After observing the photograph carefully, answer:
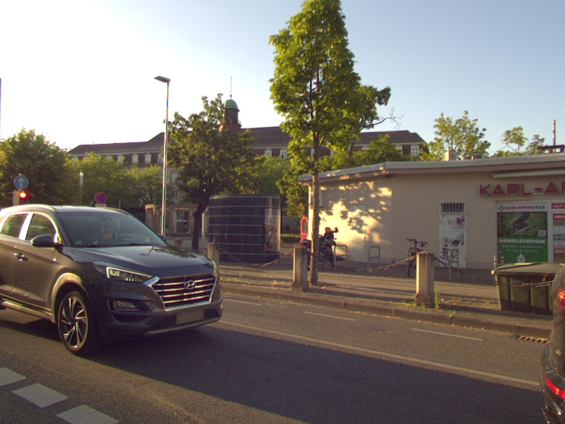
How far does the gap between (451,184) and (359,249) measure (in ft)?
14.7

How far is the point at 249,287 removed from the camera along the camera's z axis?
37.7 feet

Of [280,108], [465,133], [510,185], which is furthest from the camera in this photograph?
[465,133]

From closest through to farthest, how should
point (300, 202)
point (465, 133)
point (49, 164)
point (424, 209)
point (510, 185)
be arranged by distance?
1. point (510, 185)
2. point (424, 209)
3. point (49, 164)
4. point (465, 133)
5. point (300, 202)

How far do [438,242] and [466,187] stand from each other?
2.24m

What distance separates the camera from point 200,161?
67.3 feet

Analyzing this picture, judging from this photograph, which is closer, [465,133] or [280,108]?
[280,108]

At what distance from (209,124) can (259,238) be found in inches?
285

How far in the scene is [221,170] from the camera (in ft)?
79.9

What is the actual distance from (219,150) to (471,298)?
1331 cm

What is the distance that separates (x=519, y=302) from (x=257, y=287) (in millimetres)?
5535

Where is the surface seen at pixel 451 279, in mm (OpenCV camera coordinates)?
(4744, 1862, 13645)

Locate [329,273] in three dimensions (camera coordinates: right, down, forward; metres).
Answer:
(1.46, 1.92, 14.90)

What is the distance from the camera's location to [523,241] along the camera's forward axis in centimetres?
1747

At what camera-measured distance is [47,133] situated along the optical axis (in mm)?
28318

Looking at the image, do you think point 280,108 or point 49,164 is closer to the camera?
point 280,108

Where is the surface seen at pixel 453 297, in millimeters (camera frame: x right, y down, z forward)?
(3622, 1774, 10332)

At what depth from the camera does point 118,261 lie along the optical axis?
4.60m

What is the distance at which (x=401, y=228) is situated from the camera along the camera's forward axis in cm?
1888

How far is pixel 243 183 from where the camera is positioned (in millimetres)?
23011

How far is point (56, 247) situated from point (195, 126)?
1775cm

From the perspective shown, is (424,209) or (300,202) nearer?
(424,209)

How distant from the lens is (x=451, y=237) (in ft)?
60.2
